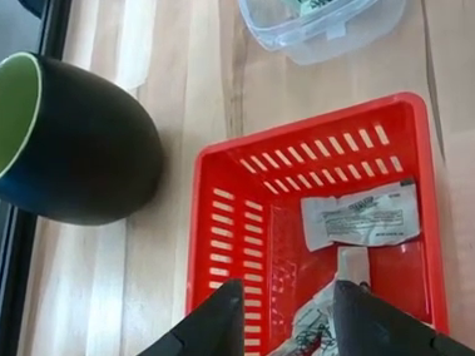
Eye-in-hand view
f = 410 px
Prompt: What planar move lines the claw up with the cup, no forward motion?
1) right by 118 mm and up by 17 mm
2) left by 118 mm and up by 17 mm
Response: 2

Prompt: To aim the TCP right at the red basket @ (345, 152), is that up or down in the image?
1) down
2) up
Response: 2

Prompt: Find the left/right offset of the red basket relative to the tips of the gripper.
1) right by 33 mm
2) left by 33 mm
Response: 1

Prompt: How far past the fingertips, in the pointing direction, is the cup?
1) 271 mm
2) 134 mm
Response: 2

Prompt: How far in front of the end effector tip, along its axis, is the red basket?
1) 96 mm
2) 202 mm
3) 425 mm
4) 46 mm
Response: 1

